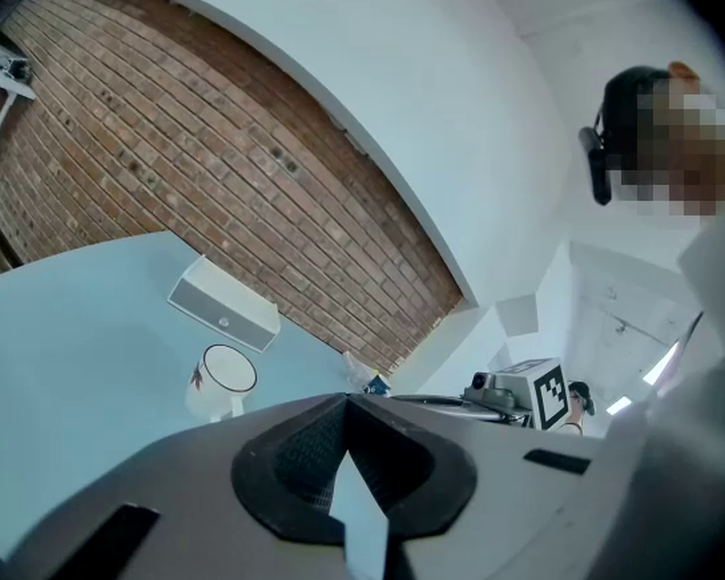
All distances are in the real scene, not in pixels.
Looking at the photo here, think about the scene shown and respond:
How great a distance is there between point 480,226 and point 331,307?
0.74 m

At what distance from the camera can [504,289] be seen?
95.9cm

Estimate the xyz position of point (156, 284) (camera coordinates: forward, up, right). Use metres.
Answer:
(0.293, 0.018, -0.422)

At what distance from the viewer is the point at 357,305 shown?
0.86m

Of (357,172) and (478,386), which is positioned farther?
(357,172)

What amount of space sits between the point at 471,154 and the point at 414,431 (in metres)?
0.96

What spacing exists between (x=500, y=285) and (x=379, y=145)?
91.0cm

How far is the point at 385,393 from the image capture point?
67.3cm

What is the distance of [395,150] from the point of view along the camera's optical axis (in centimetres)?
58.1

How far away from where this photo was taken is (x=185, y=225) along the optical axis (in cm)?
50.4

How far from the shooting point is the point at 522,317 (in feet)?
3.19

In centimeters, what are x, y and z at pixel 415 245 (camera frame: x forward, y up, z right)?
(88.0, 19.8, 23.7)

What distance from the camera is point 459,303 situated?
43.45 inches

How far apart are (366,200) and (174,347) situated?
2.400 ft

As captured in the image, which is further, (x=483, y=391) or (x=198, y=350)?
(x=198, y=350)

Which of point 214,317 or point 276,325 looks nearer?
point 214,317

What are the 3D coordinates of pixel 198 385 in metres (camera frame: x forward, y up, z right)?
(0.173, -0.110, -0.187)

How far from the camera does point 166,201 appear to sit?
0.45 metres

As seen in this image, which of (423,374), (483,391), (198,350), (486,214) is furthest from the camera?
(423,374)

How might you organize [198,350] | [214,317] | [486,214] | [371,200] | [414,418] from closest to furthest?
1. [414,418]
2. [198,350]
3. [214,317]
4. [371,200]
5. [486,214]

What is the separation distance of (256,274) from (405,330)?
75.1 centimetres

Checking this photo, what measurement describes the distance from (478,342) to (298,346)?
0.93 meters

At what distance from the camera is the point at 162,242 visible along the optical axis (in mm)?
406
